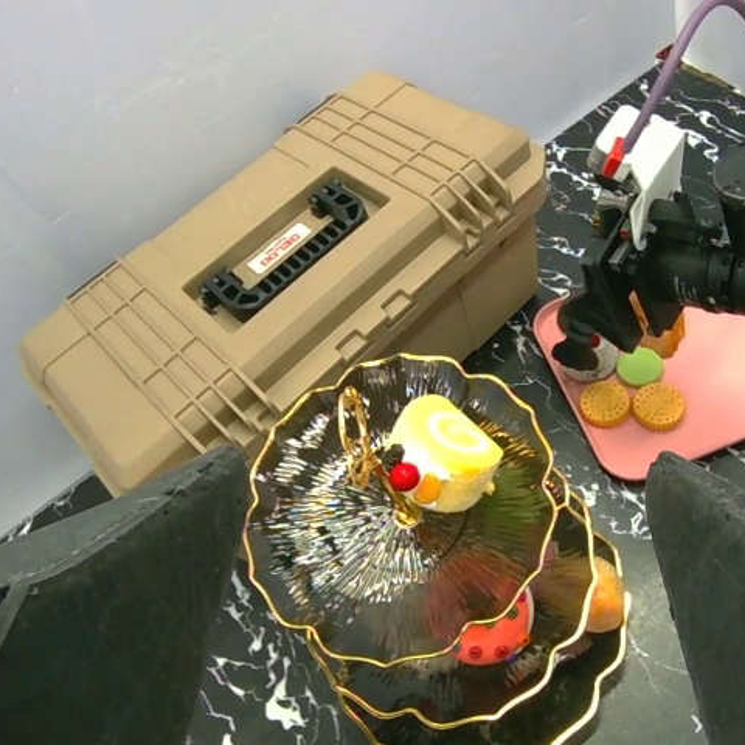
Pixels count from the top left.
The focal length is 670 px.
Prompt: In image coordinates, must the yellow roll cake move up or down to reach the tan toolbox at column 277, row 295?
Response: up

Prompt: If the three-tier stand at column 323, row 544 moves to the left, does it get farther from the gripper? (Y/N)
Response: Y

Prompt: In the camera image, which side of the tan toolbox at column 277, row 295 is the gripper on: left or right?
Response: right

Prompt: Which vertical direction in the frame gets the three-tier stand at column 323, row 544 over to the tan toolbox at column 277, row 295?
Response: up

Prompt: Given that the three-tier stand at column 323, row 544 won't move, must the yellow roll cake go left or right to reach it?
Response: left

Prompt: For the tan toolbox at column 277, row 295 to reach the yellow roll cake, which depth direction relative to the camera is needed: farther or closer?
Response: closer

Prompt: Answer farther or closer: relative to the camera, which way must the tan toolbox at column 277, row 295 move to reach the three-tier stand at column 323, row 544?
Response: closer

